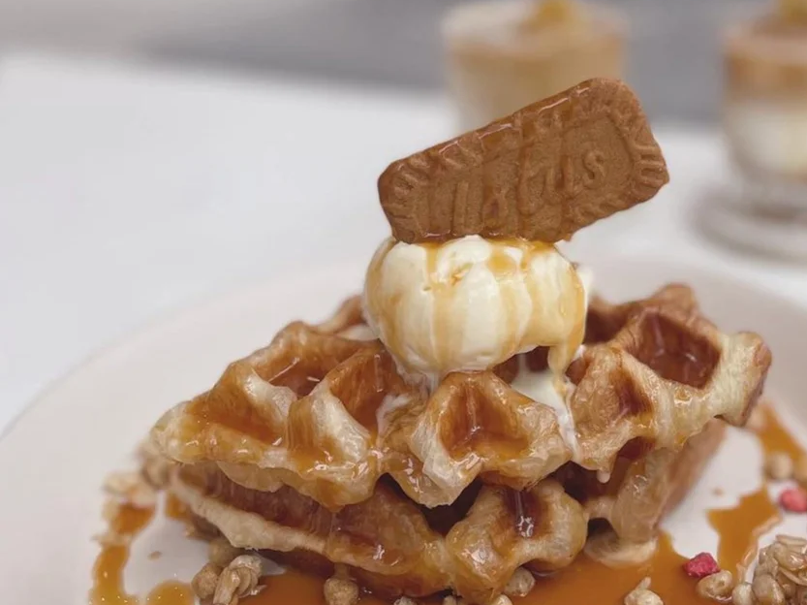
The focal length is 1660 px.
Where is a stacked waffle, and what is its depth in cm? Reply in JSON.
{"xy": [458, 447], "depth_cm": 36.3}
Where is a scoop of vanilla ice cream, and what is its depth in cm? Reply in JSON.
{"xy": [473, 303], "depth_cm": 36.0}
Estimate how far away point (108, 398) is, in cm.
42.9
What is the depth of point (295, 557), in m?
0.381
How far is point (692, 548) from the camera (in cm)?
39.0
